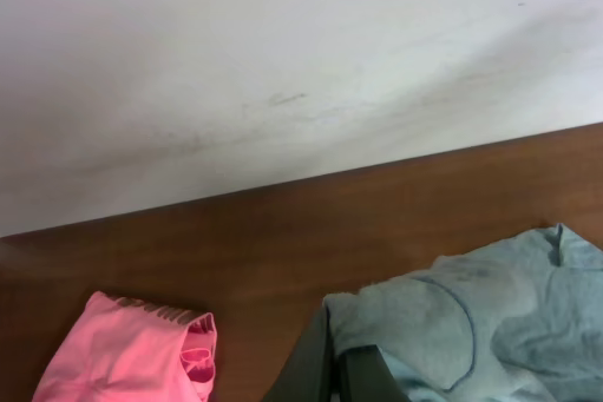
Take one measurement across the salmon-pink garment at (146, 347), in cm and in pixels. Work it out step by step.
Real size ≈ 18.2 cm
Edges: (60, 347), (215, 347)
Apparent size = 215 - 60 = 155 px
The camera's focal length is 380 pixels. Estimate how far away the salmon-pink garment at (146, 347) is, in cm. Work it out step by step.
Depth = focal length × real size / apparent size = 380 × 18.2 / 155 = 44.6 cm
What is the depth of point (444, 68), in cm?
36.5
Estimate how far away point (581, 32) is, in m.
0.34
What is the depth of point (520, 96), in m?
0.42
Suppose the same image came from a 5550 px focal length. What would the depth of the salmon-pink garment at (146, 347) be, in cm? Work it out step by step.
Depth = focal length × real size / apparent size = 5550 × 18.2 / 155 = 651.7 cm
